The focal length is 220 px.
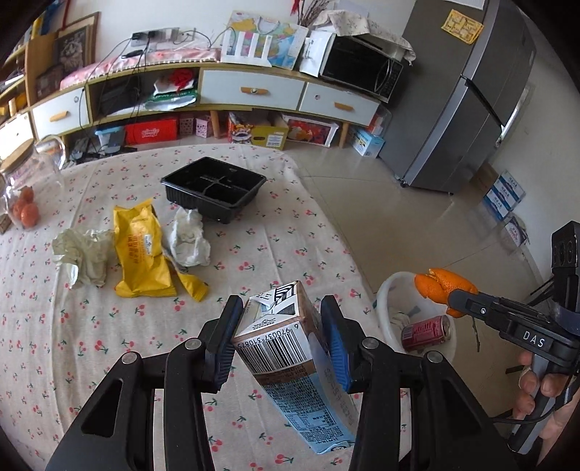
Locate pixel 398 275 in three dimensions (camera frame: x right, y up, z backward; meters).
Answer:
(0.182, -0.049, -0.316)

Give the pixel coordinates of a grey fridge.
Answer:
(463, 98)

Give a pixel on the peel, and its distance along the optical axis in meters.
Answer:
(440, 286), 0.157 meters

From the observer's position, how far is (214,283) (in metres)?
0.231

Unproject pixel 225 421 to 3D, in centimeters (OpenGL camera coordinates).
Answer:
(-5.2, -15.8, -14.7)

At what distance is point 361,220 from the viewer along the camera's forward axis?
85.9 cm

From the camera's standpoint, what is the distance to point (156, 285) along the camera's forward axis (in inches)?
7.86

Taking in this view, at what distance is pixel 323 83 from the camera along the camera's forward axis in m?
0.828

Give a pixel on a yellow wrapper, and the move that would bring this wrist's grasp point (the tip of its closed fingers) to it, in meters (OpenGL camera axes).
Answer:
(140, 246), offset (-0.159, 0.033, -0.080)

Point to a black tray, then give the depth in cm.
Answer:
(214, 186), 27.6 cm

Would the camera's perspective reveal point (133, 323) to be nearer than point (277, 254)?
Yes

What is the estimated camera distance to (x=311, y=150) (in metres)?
1.116

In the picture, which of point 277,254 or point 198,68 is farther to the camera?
point 198,68

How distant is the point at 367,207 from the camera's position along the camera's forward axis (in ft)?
3.056

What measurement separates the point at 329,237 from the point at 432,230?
3.233 ft

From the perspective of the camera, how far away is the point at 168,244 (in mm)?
219

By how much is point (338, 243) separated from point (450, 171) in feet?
4.485

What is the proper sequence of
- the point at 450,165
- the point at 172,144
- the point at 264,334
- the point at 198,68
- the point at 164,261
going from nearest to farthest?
the point at 264,334, the point at 164,261, the point at 198,68, the point at 172,144, the point at 450,165

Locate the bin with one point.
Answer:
(386, 300)

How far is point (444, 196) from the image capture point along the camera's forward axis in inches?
52.71

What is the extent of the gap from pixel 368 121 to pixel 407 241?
724mm

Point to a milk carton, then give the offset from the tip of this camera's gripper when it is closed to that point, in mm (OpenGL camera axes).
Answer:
[290, 362], offset (3, -13, 50)

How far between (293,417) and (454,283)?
0.536 feet
